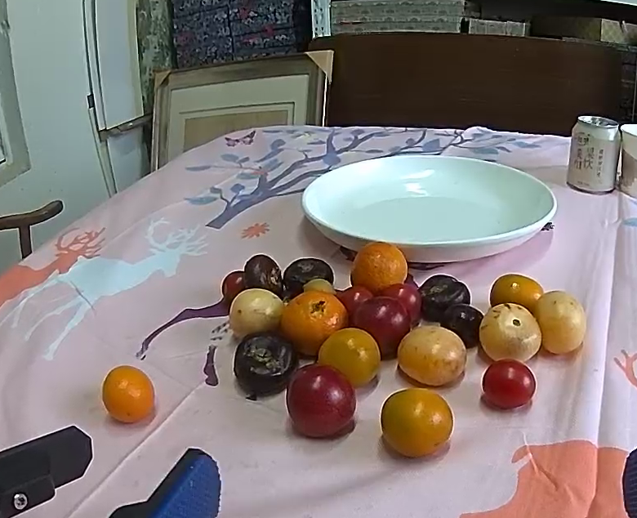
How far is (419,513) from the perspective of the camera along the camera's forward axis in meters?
0.217

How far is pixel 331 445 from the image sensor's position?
10.61 inches

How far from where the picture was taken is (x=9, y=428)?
29.8 centimetres

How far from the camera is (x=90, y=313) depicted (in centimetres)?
42.1

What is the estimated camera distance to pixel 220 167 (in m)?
0.747

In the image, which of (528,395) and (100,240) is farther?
(100,240)

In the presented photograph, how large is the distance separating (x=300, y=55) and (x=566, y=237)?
1.173m

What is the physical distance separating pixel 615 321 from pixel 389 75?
1192mm

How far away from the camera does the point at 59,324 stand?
16.11 inches

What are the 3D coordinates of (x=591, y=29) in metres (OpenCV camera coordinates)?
(0.711, -0.664, 1.140)

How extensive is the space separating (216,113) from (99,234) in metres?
1.096

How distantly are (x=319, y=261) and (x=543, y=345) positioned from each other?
19.5 cm

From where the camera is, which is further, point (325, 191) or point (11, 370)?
point (325, 191)

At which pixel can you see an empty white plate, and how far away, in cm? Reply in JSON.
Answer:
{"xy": [428, 202], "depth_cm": 54.7}

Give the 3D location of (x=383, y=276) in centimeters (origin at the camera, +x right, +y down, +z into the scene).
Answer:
(4.8, 1.3, 36.8)

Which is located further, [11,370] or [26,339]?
[26,339]

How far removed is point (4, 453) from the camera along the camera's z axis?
0.405 feet

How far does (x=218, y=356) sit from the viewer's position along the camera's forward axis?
1.170 ft
